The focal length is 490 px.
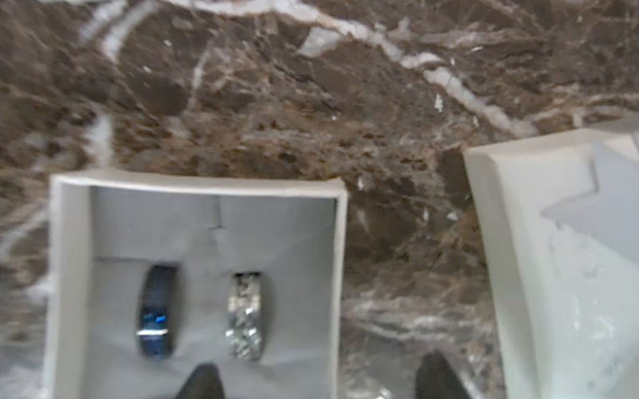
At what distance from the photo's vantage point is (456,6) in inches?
5.71

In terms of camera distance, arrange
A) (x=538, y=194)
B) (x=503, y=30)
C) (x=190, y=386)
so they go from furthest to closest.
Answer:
(x=503, y=30), (x=538, y=194), (x=190, y=386)

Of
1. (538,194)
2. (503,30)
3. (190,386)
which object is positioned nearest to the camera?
(190,386)

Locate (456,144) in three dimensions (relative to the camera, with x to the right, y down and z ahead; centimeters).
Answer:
(4.3, -1.7, 15.0)

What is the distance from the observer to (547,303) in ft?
0.422

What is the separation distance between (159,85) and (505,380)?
0.136m

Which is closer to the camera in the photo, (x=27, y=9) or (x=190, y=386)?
(x=190, y=386)

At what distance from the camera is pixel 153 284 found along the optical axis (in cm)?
13.8

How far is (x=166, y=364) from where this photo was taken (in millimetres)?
149

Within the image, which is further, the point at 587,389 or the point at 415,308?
the point at 415,308

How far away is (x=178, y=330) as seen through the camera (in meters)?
0.145

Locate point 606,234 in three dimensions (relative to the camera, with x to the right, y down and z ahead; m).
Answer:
(0.072, 0.007, 0.125)

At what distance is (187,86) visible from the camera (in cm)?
14.9

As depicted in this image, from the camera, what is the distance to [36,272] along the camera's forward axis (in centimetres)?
15.7

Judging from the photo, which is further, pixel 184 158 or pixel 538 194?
pixel 184 158

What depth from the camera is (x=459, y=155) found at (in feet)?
0.495

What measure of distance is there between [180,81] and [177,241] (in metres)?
0.046

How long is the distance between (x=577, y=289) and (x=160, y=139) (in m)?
0.123

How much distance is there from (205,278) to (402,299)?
0.196 ft

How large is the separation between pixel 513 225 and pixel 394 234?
1.48 inches

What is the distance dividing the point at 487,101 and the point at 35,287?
5.94 inches

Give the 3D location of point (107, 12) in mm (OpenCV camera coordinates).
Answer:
(-68, -56, 147)

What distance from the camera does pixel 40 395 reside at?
0.529 ft
